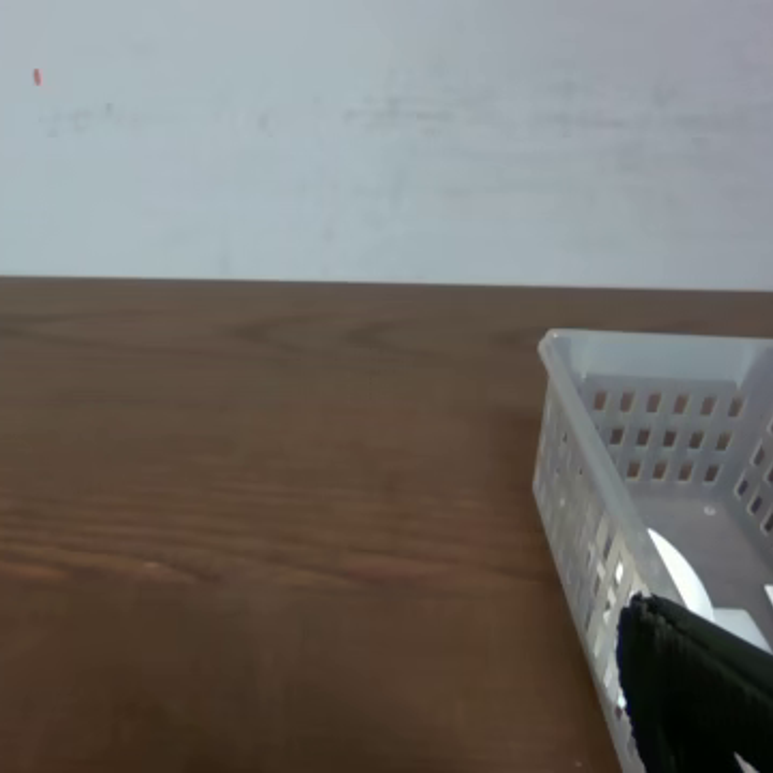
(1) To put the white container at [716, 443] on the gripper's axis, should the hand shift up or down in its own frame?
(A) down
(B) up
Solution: (A) down
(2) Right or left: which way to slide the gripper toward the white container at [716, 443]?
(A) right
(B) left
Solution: (A) right
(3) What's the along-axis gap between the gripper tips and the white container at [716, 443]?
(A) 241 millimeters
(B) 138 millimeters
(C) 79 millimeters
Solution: (A) 241 millimeters
